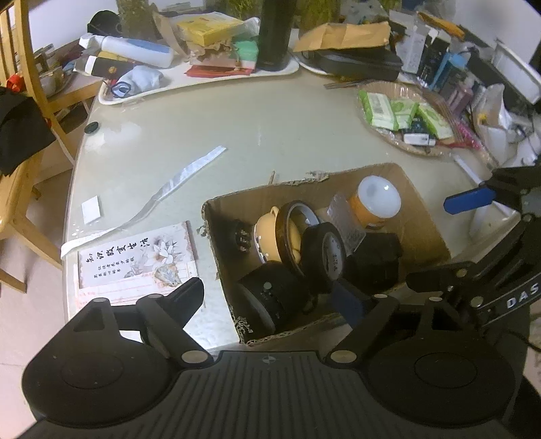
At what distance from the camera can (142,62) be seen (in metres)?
0.412

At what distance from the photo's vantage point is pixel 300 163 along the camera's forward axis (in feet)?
1.168

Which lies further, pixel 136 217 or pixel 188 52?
pixel 188 52

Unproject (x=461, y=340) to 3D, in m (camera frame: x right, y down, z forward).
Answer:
(0.060, 0.036, 0.055)

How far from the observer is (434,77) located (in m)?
0.514

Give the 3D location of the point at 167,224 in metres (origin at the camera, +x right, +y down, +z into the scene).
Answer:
(-0.123, 0.000, 0.290)

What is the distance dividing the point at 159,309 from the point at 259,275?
13.1 centimetres

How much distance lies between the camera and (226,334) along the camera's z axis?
24.1cm

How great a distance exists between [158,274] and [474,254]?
1.608 feet

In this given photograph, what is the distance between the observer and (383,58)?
16.55 inches

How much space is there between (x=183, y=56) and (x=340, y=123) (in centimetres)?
37.4

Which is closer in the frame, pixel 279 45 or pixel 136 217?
pixel 136 217

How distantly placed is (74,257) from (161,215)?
0.135m

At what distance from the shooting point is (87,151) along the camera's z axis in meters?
0.332

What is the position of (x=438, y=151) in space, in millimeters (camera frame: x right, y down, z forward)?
(324, -140, 383)

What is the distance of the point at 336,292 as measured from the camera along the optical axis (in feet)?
0.415

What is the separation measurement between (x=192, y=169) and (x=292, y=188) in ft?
0.507

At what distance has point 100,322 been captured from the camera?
0.247 ft

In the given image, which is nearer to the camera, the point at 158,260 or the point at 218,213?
the point at 218,213

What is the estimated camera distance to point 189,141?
35.5 cm

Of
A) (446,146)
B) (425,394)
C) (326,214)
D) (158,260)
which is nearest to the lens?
(425,394)

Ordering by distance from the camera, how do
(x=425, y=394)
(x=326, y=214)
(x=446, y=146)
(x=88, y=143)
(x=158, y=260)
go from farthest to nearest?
(x=446, y=146) → (x=88, y=143) → (x=326, y=214) → (x=158, y=260) → (x=425, y=394)

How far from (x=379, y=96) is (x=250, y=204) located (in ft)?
1.198
